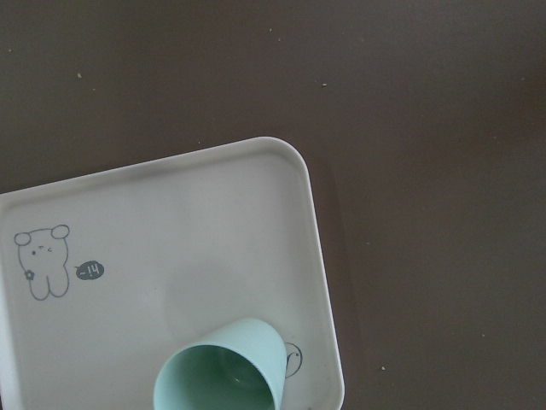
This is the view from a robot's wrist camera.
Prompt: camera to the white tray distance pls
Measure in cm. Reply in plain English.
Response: About 33.8 centimeters from the camera.

